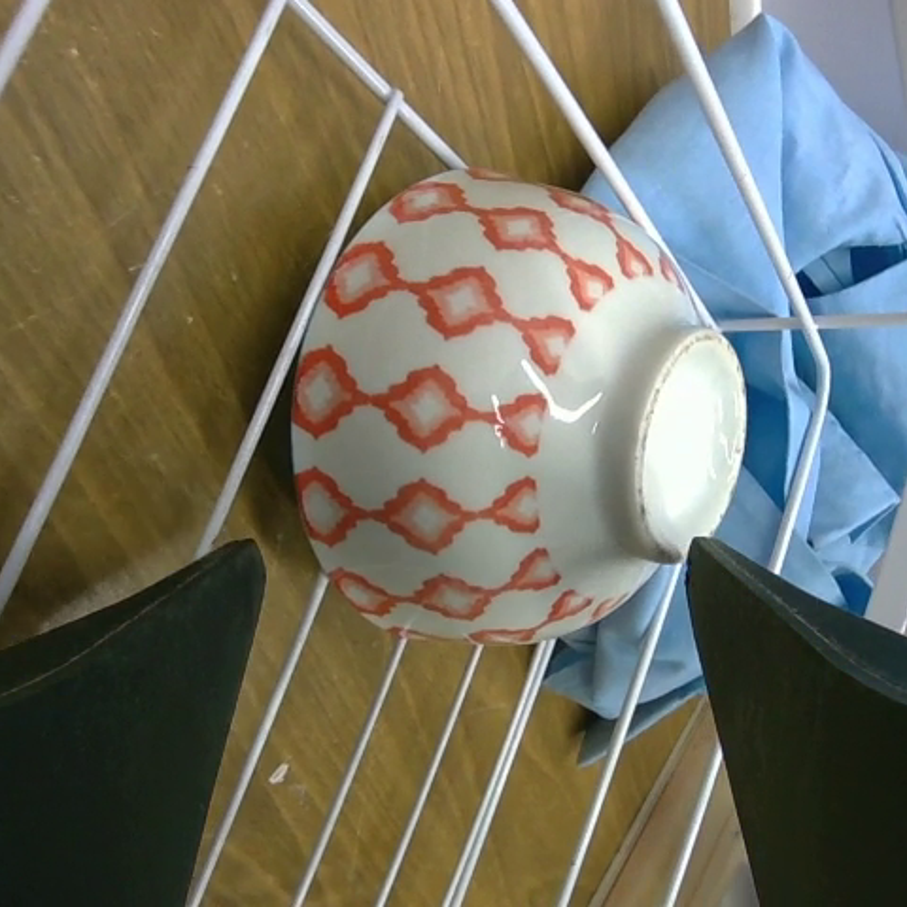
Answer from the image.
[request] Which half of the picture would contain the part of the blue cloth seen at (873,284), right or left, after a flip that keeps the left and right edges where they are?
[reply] right
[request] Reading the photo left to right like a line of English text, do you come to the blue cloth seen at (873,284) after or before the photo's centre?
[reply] after
